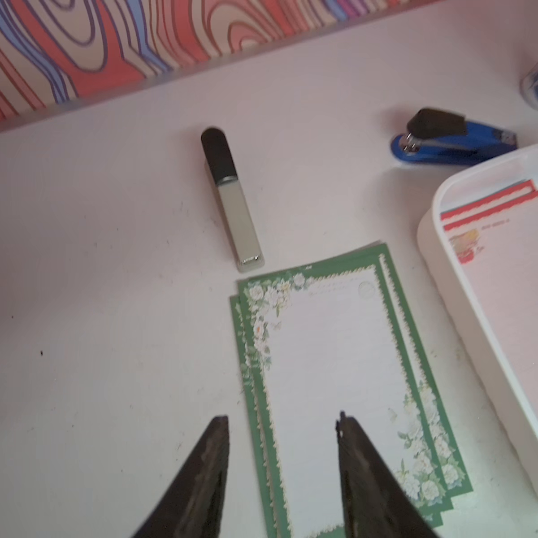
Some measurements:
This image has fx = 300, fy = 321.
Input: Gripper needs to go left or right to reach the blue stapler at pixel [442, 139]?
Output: Going by the photo, right.
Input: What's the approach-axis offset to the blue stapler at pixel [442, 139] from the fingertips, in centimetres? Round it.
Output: 33 cm or so.
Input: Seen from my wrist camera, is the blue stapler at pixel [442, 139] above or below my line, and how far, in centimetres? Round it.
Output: Shift 5 cm up to line up.
